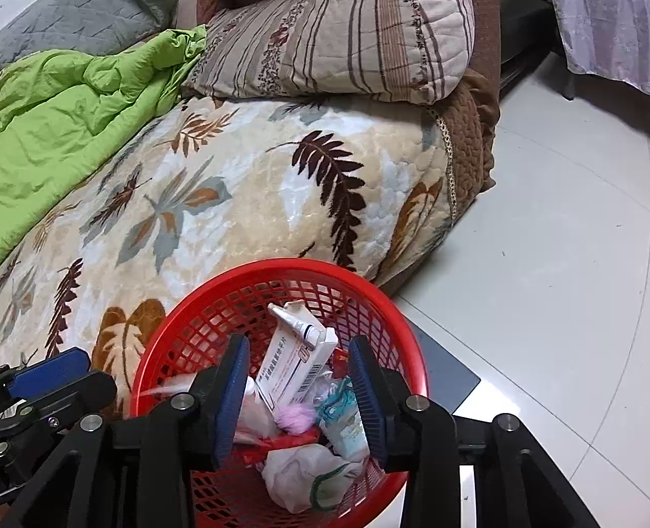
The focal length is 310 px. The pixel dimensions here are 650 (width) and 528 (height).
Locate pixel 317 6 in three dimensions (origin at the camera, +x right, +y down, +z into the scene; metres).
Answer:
(-0.001, -0.384, 0.350)

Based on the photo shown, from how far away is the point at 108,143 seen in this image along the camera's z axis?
0.536 metres

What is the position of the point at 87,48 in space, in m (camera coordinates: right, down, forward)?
(-0.688, -0.652, 0.554)

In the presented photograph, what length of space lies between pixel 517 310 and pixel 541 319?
0.065 meters

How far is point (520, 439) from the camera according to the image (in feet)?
0.198

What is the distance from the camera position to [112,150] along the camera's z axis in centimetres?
54.6

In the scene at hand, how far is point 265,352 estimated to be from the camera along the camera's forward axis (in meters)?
0.281

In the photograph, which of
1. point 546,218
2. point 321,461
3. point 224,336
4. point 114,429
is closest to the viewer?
point 114,429

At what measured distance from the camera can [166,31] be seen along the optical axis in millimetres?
477

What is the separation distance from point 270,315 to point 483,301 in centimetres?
53.9

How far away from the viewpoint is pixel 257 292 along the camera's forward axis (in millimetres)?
252

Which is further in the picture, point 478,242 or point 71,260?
point 478,242

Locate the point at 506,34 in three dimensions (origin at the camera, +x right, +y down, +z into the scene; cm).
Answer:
(72.2, -86.4, 79.7)

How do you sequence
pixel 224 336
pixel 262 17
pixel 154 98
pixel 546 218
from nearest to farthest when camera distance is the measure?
pixel 224 336, pixel 262 17, pixel 154 98, pixel 546 218

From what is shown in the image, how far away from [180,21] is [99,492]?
3.650 feet

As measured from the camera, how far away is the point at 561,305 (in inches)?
22.30

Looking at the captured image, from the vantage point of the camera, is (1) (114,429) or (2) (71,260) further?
(2) (71,260)

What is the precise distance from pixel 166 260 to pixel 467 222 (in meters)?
0.718

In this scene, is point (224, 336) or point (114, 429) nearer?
point (114, 429)

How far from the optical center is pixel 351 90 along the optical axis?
1.136 ft

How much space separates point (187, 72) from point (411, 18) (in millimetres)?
541

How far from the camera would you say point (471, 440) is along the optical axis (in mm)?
68

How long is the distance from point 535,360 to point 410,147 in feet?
1.678
